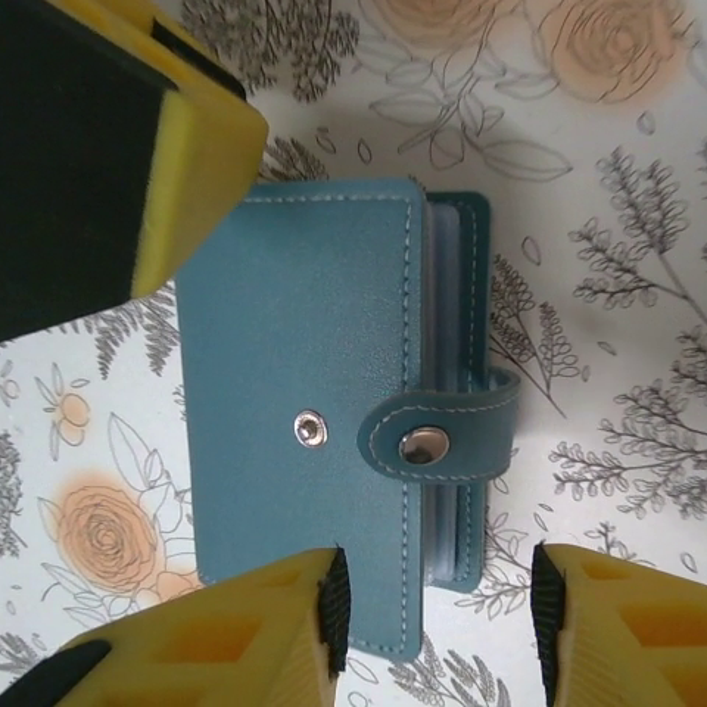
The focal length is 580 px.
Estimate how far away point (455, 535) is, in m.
0.15
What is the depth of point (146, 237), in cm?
8.8
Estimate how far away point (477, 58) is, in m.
0.13
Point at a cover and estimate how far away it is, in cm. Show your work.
Position in the image: (305, 383)
Edge pixels: (335, 182), (370, 653)
Size in pixels = √((370 − 335)² + (653 − 182)²) = 472 px
True size ≈ 10.5 cm
Distance from the camera = focal length × true size / size in pixels = 580 × 10.5 / 472 = 12.9 cm
